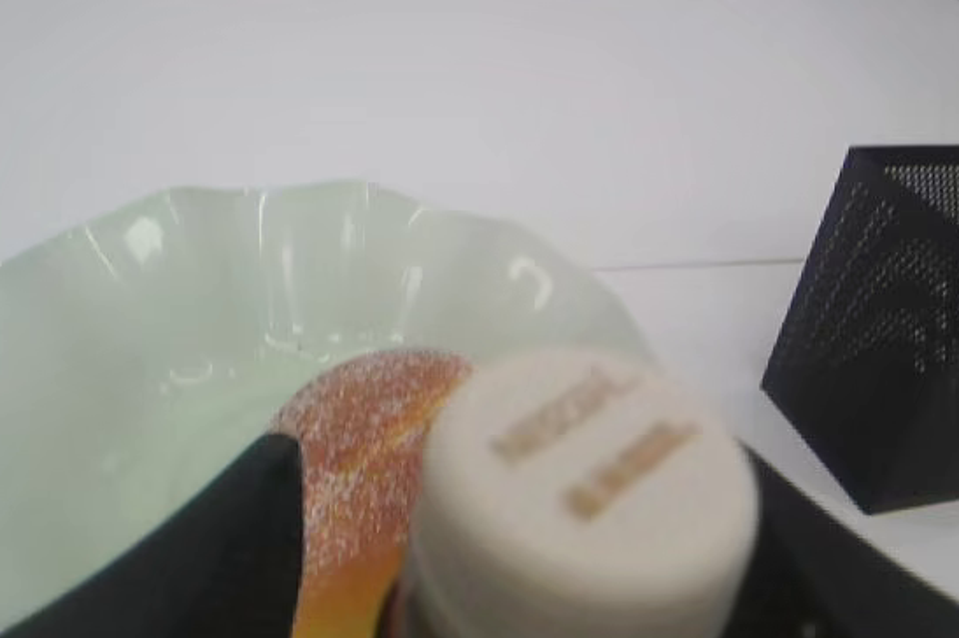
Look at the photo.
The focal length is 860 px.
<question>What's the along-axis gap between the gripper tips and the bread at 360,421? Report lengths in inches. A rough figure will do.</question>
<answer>4</answer>
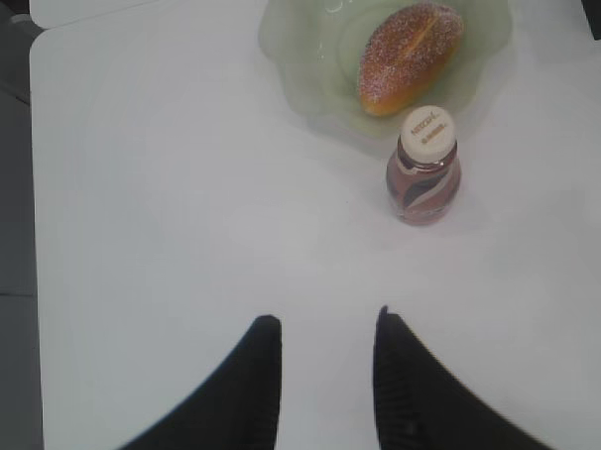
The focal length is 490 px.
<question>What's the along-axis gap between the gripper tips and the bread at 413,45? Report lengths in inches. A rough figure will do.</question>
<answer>13</answer>
